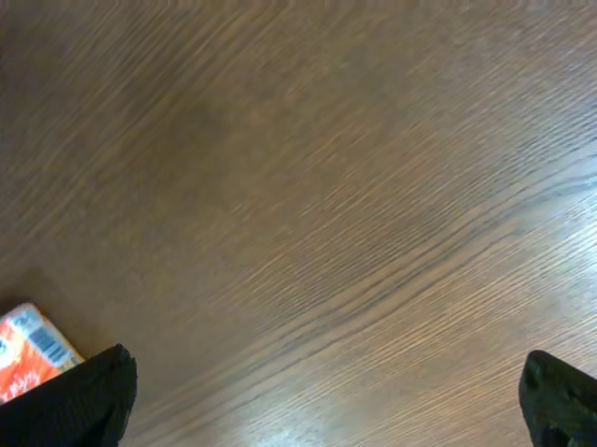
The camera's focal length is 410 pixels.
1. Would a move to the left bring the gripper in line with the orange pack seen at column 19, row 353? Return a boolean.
True
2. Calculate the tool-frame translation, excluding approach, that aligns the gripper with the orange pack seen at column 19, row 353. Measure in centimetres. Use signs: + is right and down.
(-20.6, 11.9)
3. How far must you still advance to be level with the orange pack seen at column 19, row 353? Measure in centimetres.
13.3
